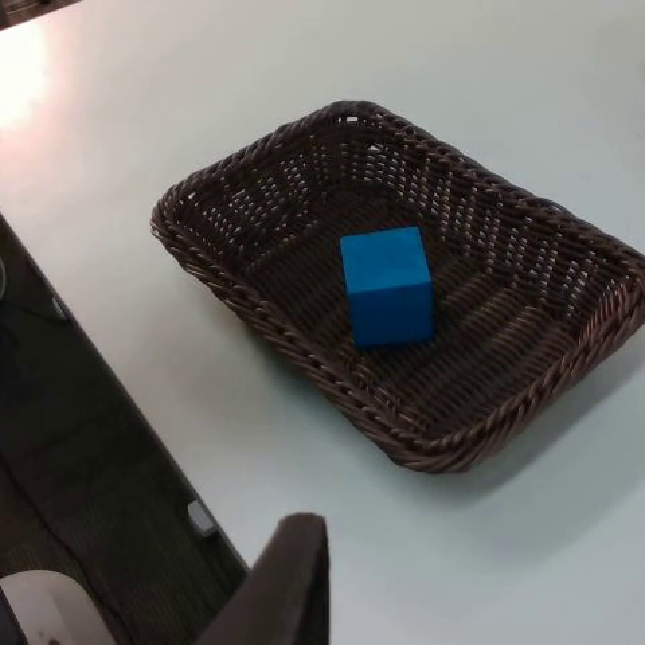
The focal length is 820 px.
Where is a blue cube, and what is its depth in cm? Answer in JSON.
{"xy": [389, 285], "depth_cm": 47.4}
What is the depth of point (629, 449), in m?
0.459
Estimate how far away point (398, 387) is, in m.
0.490
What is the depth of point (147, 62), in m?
0.790
